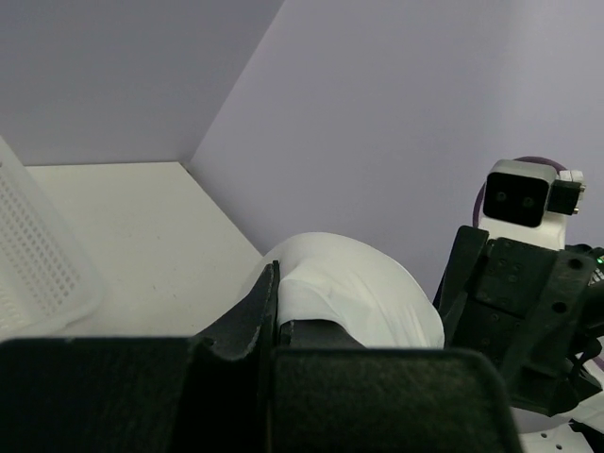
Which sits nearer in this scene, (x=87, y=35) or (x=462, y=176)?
(x=87, y=35)

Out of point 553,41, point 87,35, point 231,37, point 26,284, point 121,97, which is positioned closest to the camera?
point 26,284

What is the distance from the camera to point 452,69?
2.130 feet

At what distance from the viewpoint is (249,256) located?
0.825 meters

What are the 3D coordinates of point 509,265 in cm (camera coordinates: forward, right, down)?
(25.5, 14.5, 2.6)

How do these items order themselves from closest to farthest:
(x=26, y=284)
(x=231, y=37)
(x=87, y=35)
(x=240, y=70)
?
1. (x=26, y=284)
2. (x=87, y=35)
3. (x=231, y=37)
4. (x=240, y=70)

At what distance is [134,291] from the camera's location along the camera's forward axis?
0.577 m

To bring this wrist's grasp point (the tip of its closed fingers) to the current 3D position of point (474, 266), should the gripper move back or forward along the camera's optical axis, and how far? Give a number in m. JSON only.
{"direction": "forward", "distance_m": 0.107}

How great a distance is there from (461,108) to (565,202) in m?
0.455

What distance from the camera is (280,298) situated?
10.6 cm

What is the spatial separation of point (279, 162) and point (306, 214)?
5.22 inches

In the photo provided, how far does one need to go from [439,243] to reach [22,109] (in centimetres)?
73.5

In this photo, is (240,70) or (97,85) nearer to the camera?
(97,85)

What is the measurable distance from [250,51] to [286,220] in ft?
1.251

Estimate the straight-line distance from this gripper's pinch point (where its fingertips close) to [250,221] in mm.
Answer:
767

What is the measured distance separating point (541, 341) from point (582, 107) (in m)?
0.528

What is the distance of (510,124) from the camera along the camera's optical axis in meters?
0.624

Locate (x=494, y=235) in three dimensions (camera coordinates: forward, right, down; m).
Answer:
(0.277, 0.147, 0.005)

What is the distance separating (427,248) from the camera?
72.4 cm

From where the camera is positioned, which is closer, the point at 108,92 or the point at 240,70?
the point at 108,92

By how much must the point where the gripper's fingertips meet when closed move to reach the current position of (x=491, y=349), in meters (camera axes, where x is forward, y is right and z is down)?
(0.096, 0.134, 0.063)

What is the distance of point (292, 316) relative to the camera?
0.302 feet

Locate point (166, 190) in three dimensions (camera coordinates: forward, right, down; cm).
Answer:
(80.9, -29.4, -8.5)

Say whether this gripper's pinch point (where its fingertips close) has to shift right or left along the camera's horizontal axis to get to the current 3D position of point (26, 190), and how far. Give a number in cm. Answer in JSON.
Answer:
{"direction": "left", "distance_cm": 34.2}

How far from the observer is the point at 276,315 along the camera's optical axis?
0.093 metres

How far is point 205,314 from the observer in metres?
0.631

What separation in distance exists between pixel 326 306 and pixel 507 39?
0.689m
